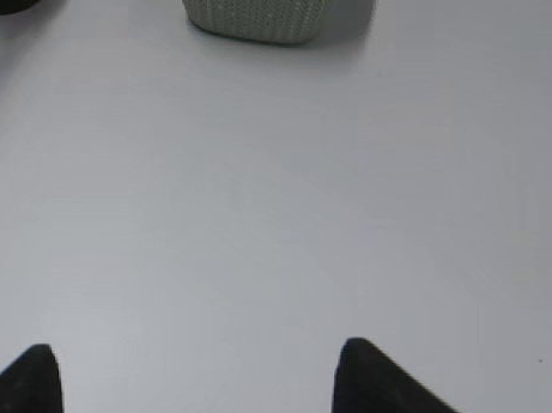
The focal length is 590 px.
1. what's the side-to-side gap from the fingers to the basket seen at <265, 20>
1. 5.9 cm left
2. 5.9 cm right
2
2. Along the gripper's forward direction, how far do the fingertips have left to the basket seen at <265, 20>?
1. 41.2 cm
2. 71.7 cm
1
